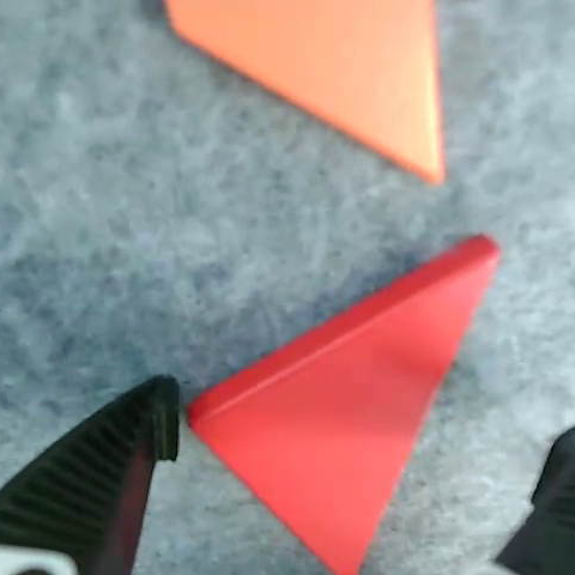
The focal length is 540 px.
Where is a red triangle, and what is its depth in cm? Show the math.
Pixel: (315, 425)
Edge pixels: (262, 500), (495, 267)
Span in the image = sqrt((495 - 262)^2 + (500 - 267)^2) = 330 px
Actual span ≈ 7.1 cm
Distance = focal length * actual span / span in the image = 540 * 7.1 / 330 = 11.6 cm
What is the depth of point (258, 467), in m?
0.121
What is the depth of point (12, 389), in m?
0.116
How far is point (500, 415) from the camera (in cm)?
12.4
